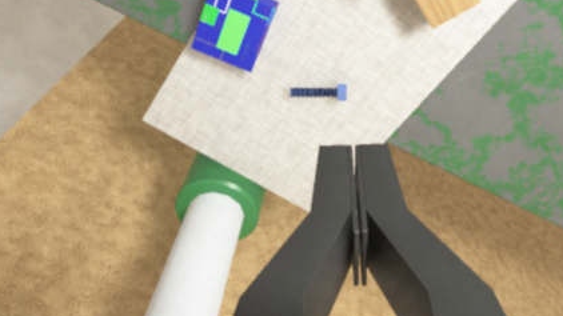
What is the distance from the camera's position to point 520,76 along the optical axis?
0.46 metres

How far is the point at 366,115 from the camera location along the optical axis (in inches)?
20.01

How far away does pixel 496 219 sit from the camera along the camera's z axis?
1.15 m

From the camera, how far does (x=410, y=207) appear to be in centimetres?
103.1

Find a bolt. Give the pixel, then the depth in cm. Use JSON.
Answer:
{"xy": [320, 92], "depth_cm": 48.9}

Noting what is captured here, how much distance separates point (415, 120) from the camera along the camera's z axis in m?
0.51

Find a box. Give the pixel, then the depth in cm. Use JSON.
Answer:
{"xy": [234, 23], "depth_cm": 44.8}

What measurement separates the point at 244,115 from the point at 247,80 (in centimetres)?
3.9

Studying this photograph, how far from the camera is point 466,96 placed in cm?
48.2

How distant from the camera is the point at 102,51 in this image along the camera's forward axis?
96.2 centimetres

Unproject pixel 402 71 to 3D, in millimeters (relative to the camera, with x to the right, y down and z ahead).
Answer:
(110, -79, 476)

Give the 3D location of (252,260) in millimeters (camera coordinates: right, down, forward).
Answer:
(-39, 143, 766)

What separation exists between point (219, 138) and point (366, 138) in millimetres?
147

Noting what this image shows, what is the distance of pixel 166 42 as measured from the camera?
3.526ft
